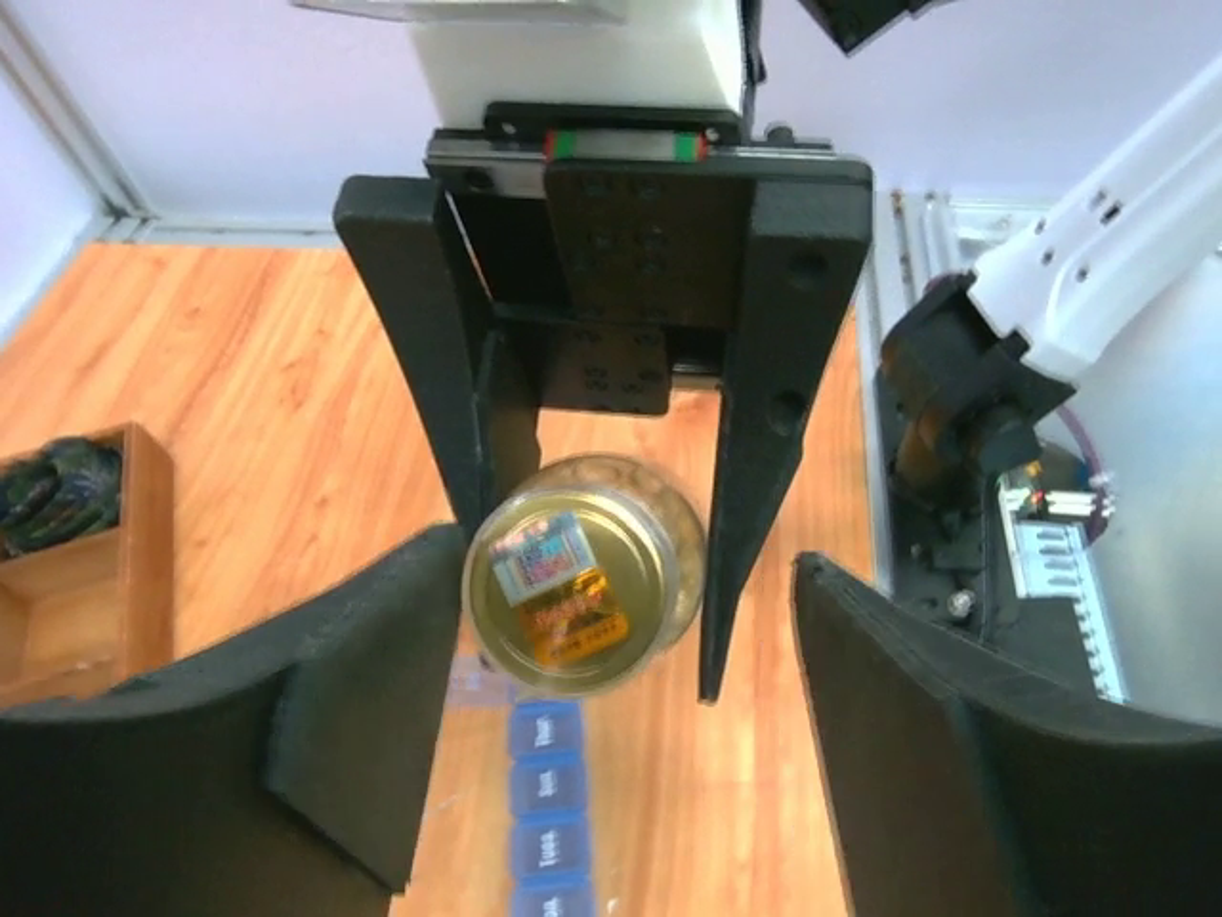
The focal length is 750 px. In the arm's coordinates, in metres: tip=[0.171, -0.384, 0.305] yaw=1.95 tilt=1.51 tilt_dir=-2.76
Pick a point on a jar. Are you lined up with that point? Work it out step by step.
Jar: pixel (583, 574)
Going straight down, the gripper lands at: (619, 558)
Error right in the picture ≈ -0.005 m
Error up in the picture ≈ -0.011 m
Picture right, in the arm's axes = (cos(yaw), sin(yaw)) = (cos(1.95), sin(1.95)) = (-0.370, 0.929)
Picture up, in the arm's axes = (-sin(yaw), cos(yaw)) = (-0.929, -0.370)
Move = error right × picture right + error up × picture up = -0.005 × (-0.370, 0.929) + (-0.011) × (-0.929, -0.370) = (0.012, -0.001) m
New position = tip + move = (0.171, -0.384) + (0.012, -0.001) = (0.183, -0.385) m
Length of the move = √(0.012² + (-0.001)²) = 0.012 m
Lined up (within 0.02 m)? 0.012 < 0.02, so yes
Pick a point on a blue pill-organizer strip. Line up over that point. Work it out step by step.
Blue pill-organizer strip: pixel (548, 788)
Going straight down, the gripper lands at: (619, 558)
Error right in the picture ≈ -0.064 m
Error up in the picture ≈ 0.018 m, ignoring height (the point only appears below the landing spot because of the viewpoint)
Picture right, in the arm's axes = (cos(yaw), sin(yaw)) = (cos(1.95), sin(1.95)) = (-0.370, 0.929)
Picture up, in the arm's axes = (-sin(yaw), cos(yaw)) = (-0.929, -0.370)
Move = error right × picture right + error up × picture up = -0.064 × (-0.370, 0.929) + 0.018 × (-0.929, -0.370) = (0.007, -0.066) m
New position = tip + move = (0.171, -0.384) + (0.007, -0.066) = (0.178, -0.450) m
Length of the move = √(0.007² + (-0.066)²) = 0.066 m
Already lined up (within 0.02 m)? 0.066 ≥ 0.02, so no
